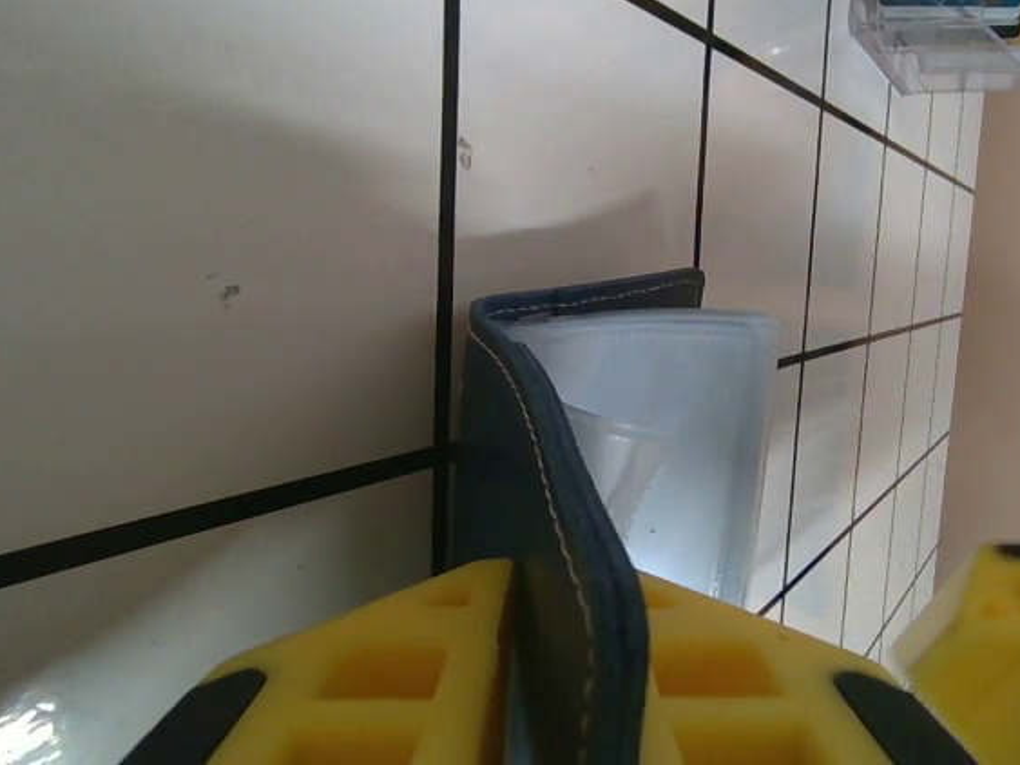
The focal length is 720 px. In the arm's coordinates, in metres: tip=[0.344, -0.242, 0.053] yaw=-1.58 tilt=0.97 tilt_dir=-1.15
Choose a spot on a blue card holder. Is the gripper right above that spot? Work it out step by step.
Blue card holder: pixel (504, 439)
Spot straight below the gripper: (347, 522)
Gap right in the picture ≈ 0.005 m
Gap up in the picture ≈ 0.018 m
Picture right, in the arm's axes = (cos(yaw), sin(yaw)) = (cos(-1.58), sin(-1.58)) = (-0.009, -1.000)
Picture up, in the arm's axes = (-sin(yaw), cos(yaw)) = (1.000, -0.009)
Move = gap right × picture right + gap up × picture up = 0.005 × (-0.009, -1.000) + 0.018 × (1.000, -0.009) = (0.018, -0.005) m
Goal = tip + move = (0.344, -0.242) + (0.018, -0.005) = (0.362, -0.247) m
Length of the move = √(0.018² + (-0.005)²) = 0.019 m
Lined up (within 0.02 m)? 0.019 < 0.02, so yes
